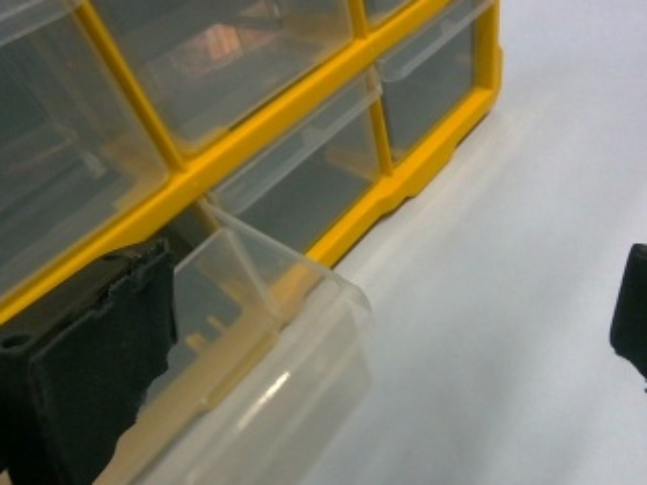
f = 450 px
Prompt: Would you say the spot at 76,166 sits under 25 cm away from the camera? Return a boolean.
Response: true

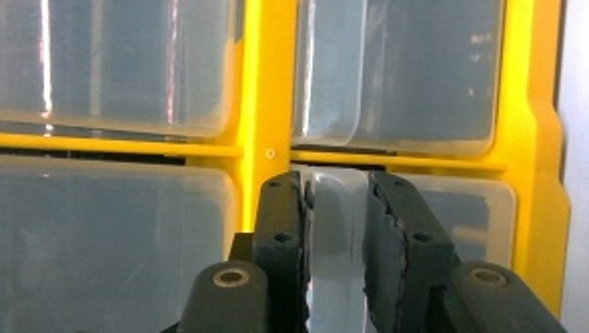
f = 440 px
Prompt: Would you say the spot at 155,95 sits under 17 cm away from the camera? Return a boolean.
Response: true

